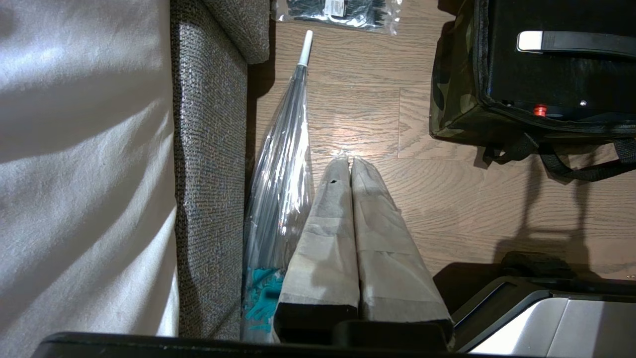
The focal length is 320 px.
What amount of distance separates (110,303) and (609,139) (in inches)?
25.05

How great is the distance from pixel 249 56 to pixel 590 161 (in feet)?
2.08

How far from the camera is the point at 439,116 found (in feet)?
1.81

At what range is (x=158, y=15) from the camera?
0.24 meters

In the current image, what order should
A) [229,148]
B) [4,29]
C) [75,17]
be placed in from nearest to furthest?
[4,29], [75,17], [229,148]

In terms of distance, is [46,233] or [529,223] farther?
[529,223]

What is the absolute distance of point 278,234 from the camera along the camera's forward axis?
1.738 ft

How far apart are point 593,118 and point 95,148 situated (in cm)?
57.8

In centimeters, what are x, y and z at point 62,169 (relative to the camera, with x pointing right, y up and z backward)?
(-12.4, 0.8, -15.3)

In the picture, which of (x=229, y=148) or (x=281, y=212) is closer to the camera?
(x=229, y=148)

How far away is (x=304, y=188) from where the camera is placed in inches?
22.43

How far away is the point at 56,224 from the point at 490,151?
23.88 inches

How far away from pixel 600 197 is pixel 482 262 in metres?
0.25

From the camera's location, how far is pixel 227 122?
38.9 centimetres

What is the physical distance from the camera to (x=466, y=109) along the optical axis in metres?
0.45

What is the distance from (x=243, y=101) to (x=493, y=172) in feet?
1.52

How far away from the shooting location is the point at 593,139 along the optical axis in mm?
464

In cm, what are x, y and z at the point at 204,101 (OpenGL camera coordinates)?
(-11.2, 8.3, -31.3)

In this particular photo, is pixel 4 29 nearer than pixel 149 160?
Yes

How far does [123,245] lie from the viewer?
0.20 meters

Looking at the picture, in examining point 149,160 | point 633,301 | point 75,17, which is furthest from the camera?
point 633,301

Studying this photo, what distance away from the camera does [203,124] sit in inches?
12.19

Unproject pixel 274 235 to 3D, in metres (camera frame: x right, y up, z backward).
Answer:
(-0.073, -0.083, -0.530)
